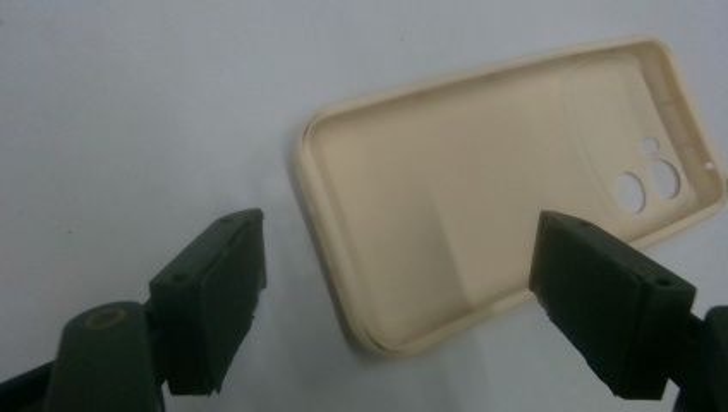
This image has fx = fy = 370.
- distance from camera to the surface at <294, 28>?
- The distance from the camera to the surface at <294, 28> is 0.131 metres.
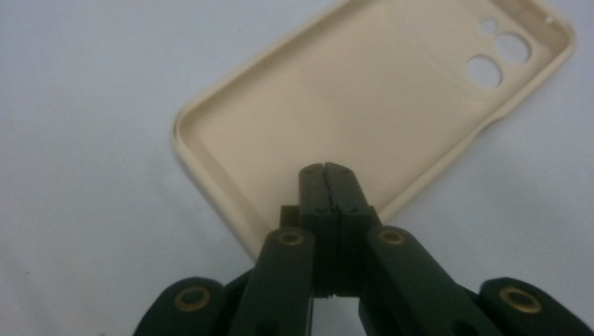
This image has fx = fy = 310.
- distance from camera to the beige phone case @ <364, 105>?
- The distance from the camera to the beige phone case @ <364, 105> is 0.130 metres.
